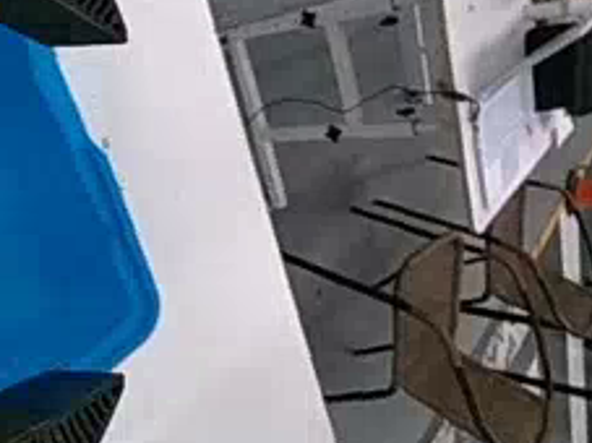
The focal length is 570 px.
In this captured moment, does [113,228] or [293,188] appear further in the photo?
[293,188]

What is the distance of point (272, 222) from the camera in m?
1.74

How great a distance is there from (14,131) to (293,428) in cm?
42.7

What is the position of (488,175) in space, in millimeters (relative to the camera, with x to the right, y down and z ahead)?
(399, -95, 1141)

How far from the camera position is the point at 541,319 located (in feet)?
6.46

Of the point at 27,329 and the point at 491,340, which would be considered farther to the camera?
the point at 491,340

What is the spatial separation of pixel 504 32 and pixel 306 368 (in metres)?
0.92

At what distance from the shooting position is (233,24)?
1.59 meters

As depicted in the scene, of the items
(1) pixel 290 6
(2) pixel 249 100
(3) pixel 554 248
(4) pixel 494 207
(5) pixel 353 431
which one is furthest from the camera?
(3) pixel 554 248

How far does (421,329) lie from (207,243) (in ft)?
4.07

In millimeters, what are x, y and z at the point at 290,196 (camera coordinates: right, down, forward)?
(-14, -79, 1797)

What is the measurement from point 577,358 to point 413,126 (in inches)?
199.79

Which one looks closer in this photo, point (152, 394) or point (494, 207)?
point (152, 394)

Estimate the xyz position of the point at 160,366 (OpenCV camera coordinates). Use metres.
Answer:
(-0.109, 0.118, 0.469)

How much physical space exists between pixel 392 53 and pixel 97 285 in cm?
199.1

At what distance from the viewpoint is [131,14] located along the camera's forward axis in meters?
0.42

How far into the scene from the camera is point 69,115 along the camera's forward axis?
1.039ft

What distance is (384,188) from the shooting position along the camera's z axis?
88.56 inches

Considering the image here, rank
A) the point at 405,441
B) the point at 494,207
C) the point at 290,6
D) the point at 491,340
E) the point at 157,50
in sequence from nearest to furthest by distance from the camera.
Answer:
1. the point at 157,50
2. the point at 494,207
3. the point at 290,6
4. the point at 405,441
5. the point at 491,340

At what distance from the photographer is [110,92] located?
1.363ft

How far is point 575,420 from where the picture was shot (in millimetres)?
5309

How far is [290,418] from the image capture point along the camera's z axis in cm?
61.1

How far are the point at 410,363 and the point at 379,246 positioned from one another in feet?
2.33
